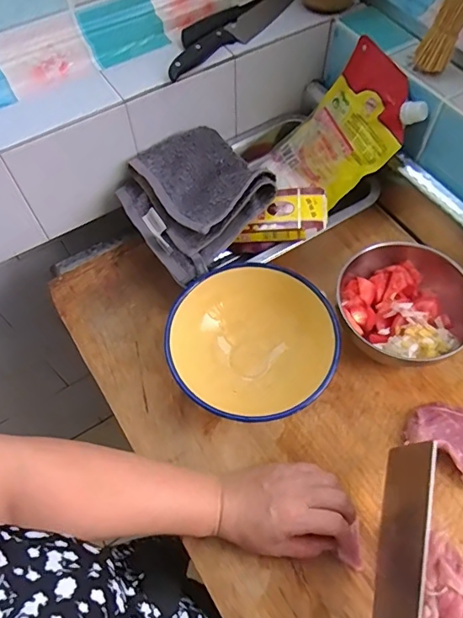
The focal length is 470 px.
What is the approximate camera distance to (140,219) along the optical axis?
1.878 feet

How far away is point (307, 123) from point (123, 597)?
1.933ft

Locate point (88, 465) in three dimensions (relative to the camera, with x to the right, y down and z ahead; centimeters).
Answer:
(-11.2, 12.2, 36.8)

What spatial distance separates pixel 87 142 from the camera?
54.4 centimetres

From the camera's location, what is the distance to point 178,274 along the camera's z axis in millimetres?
543

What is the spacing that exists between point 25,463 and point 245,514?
198mm

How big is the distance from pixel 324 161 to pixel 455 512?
434mm

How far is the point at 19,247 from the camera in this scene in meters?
0.610

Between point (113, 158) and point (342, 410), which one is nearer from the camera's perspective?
point (342, 410)

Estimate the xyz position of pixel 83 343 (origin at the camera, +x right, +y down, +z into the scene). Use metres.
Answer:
(-0.178, 0.041, 0.565)

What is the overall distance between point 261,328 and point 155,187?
21.2 cm

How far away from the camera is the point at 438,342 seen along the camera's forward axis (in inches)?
19.76

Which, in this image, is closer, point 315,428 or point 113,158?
point 315,428

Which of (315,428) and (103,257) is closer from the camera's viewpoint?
(315,428)

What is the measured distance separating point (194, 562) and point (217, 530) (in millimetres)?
48

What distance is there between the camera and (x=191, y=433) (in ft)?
1.671

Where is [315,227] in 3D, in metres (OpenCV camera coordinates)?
(0.099, -0.096, 0.553)

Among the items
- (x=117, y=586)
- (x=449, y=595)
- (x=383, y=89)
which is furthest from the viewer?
(x=383, y=89)

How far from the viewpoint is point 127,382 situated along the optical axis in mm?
540

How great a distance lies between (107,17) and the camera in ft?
1.806

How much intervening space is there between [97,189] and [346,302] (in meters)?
0.344

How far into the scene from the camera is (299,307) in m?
0.533

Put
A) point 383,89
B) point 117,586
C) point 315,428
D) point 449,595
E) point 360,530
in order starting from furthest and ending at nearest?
point 383,89 → point 315,428 → point 360,530 → point 449,595 → point 117,586
